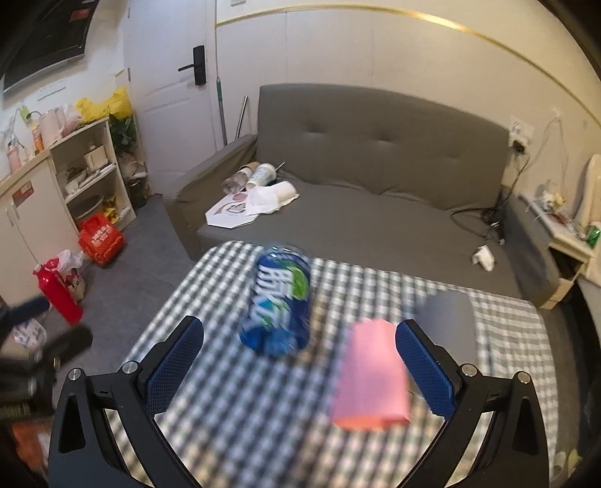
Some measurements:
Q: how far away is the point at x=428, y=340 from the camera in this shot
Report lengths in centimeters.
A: I'd estimate 8.2 centimeters.
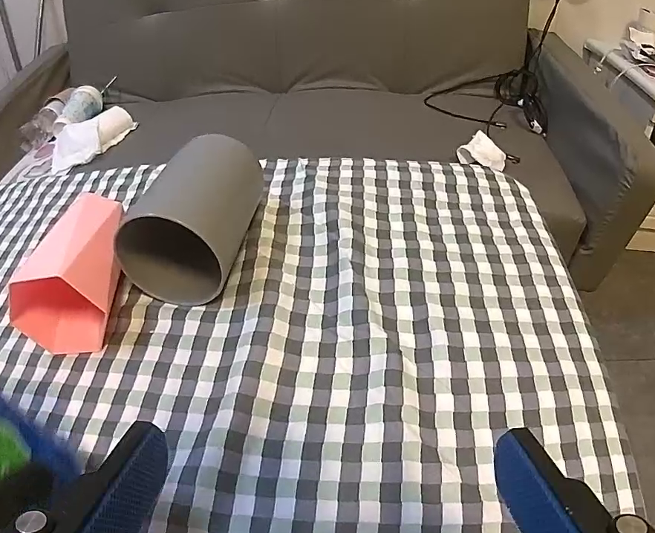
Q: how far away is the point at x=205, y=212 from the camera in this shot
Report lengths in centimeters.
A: I'd estimate 24.5 centimeters.
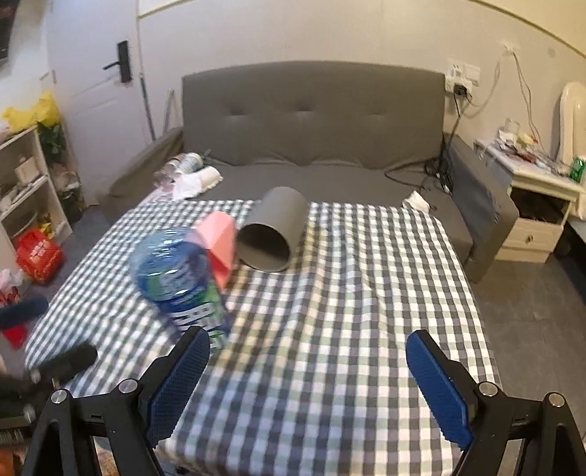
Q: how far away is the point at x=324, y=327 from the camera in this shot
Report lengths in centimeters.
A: I'd estimate 26.3 centimeters.
